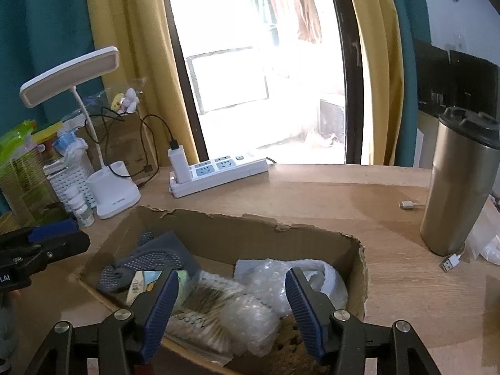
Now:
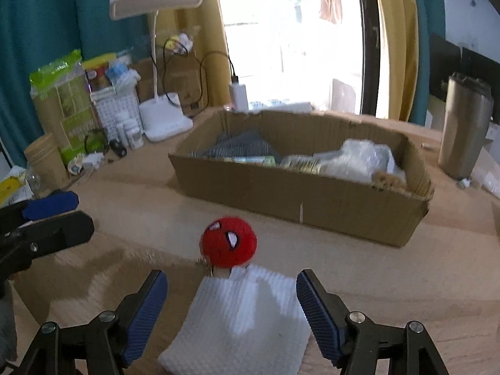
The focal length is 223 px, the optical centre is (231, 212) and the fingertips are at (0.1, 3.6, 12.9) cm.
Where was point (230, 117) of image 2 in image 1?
[148, 214]
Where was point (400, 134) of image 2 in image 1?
[349, 239]
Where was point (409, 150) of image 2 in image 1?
[358, 259]
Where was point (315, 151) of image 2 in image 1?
[239, 257]
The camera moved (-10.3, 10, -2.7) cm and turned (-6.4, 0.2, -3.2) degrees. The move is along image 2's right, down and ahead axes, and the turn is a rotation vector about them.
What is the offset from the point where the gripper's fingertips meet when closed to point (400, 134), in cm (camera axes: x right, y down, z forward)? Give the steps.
Same point in image 1: (349, 239)
Lens distortion: too large to triangulate
Depth by eye ≈ 19.4 cm
Right of the camera ≈ 19.9 cm
Down from the camera ≈ -9.2 cm
From the fingertips = (right, down, depth) - fingertips = (19.9, -9.2, 19.4) - (0.1, 3.6, 12.9) = (19.8, -12.8, 6.5) cm
Between the fingers? no
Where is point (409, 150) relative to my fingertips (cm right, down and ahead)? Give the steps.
Same point in image 1: (358, 259)
Lens distortion: too large to triangulate
Depth by eye ≈ 18.4 cm
Right of the camera ≈ 20.1 cm
Down from the camera ≈ -7.1 cm
From the fingertips = (right, down, depth) - fingertips = (20.1, -7.1, 18.4) - (0.1, 3.6, 12.9) = (20.0, -10.7, 5.5) cm
Between the fingers? no
